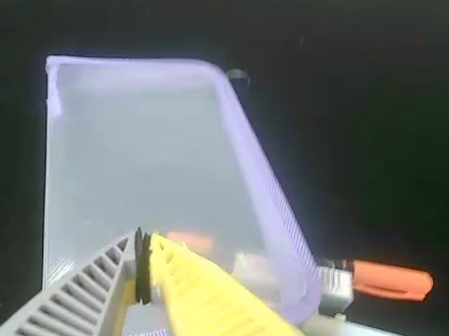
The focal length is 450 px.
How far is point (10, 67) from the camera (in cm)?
34.0
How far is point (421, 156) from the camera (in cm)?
30.9
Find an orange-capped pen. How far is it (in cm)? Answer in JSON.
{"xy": [378, 280], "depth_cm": 22.9}
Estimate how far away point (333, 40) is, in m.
0.389
